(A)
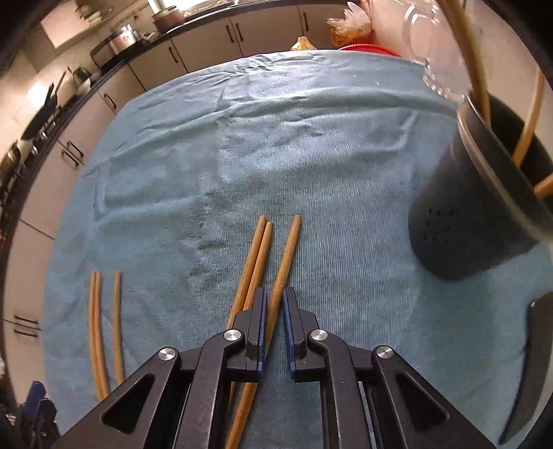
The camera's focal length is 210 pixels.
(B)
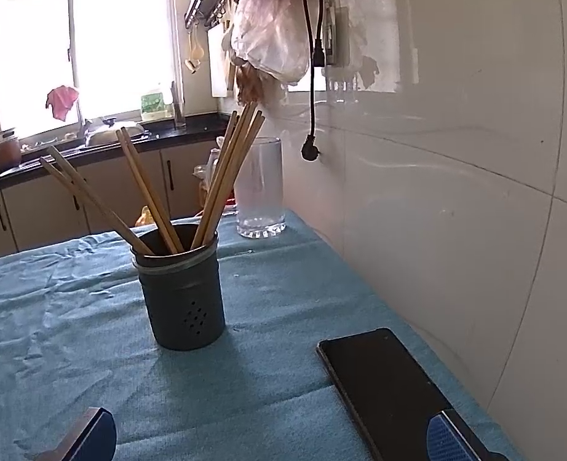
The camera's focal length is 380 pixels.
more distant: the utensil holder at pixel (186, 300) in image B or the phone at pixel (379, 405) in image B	The utensil holder.
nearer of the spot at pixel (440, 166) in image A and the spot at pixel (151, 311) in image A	The spot at pixel (440, 166) in image A.
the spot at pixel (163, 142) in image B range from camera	149.9 cm.
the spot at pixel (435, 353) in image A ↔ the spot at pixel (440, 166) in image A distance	11.7 cm.
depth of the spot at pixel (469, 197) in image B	41.6 cm.
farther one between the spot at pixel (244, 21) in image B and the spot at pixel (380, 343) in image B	The spot at pixel (244, 21) in image B.
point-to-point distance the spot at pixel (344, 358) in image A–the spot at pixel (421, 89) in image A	33.9 cm.
